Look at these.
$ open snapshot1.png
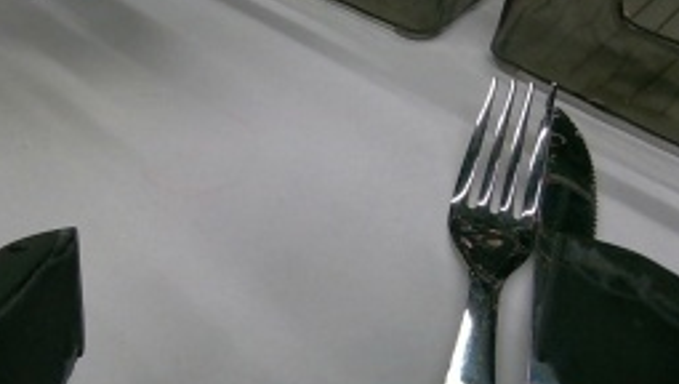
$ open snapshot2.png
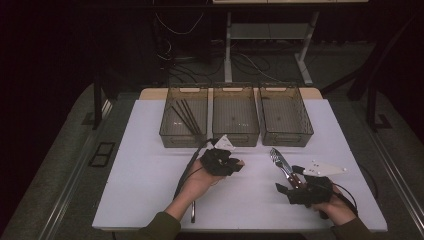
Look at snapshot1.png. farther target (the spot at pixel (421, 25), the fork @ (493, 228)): spot at pixel (421, 25)
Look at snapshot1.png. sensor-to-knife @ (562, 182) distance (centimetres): 18.3
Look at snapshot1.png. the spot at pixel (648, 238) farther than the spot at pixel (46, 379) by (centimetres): 10.3
